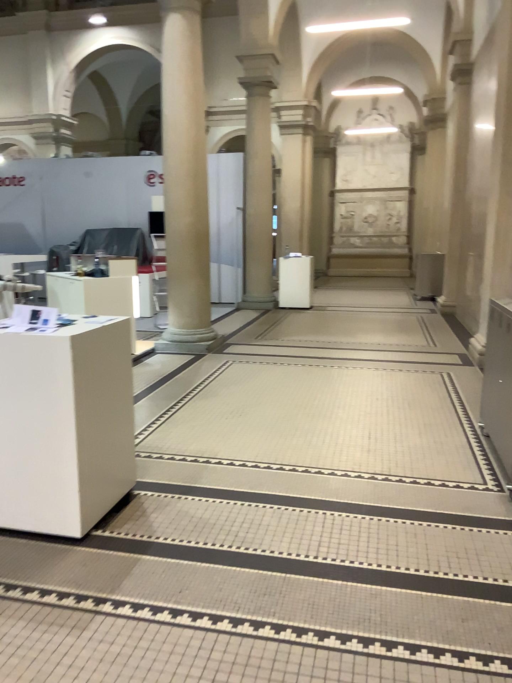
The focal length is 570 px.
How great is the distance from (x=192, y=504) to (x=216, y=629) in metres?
0.99

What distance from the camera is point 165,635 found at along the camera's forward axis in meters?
2.05

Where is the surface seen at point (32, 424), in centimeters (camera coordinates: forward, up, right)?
(266, -42, -105)

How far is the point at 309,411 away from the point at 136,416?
1368mm

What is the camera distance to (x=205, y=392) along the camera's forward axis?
5.00 metres

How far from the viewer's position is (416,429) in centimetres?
415

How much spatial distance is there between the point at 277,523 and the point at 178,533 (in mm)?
493

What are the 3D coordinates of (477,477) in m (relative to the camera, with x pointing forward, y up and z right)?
(3.35, -0.85, 1.31)

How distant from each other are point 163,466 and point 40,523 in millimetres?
896

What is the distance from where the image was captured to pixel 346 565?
2.47 meters

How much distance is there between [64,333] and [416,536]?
6.26 feet

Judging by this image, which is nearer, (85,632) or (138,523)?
(85,632)

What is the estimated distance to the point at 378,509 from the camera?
118 inches

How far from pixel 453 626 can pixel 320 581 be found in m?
0.54

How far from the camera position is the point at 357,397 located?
4.89m

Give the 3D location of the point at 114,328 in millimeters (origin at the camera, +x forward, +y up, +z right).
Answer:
(2824, 29, -698)

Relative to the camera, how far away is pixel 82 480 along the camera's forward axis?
8.70ft

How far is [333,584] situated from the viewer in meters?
2.35

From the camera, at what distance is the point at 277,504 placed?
120 inches
